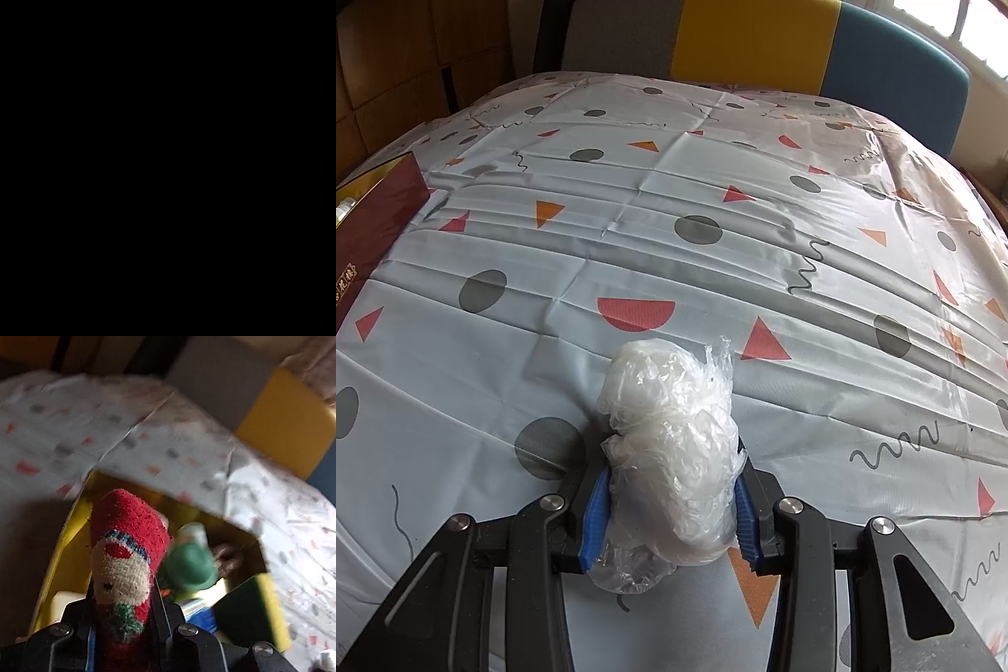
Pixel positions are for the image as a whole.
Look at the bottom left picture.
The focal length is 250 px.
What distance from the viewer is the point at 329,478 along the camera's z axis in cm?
97.0

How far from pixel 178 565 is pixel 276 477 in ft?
2.366

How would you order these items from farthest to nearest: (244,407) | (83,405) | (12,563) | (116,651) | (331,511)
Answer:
(244,407) > (331,511) > (83,405) > (12,563) > (116,651)

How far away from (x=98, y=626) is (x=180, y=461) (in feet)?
1.527

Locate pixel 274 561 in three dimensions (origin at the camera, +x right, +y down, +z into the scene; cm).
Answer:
(21.8, 11.2, 46.4)

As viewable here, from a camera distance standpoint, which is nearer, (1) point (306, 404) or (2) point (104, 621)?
(2) point (104, 621)

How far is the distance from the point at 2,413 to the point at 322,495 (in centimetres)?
110.9

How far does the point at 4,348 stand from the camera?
2.057 ft

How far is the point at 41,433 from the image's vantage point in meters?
0.379

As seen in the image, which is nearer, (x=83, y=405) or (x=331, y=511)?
(x=83, y=405)

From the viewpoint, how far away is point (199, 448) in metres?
0.612

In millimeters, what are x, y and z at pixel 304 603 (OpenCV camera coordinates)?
(295, 199, 439)

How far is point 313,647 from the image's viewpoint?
37.2 centimetres

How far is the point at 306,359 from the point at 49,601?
1.327m

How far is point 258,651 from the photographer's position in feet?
0.217

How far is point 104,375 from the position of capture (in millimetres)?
1313

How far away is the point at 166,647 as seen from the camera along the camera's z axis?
0.235 ft
